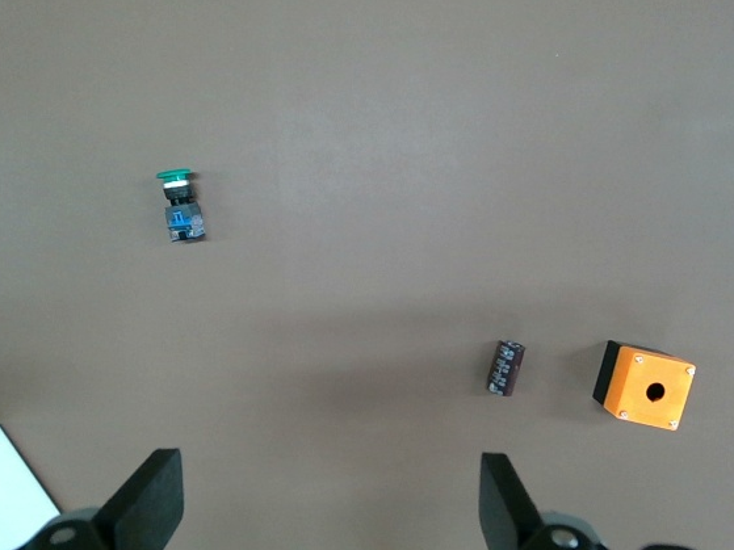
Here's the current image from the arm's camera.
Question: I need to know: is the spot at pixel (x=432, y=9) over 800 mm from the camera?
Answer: no

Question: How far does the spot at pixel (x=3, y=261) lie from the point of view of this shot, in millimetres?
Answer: 617

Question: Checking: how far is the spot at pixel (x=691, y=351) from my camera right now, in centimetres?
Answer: 61.7

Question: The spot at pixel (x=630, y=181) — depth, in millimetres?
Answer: 596

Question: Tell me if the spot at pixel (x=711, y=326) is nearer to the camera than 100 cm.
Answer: yes

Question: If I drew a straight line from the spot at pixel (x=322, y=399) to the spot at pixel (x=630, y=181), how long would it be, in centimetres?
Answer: 45.4

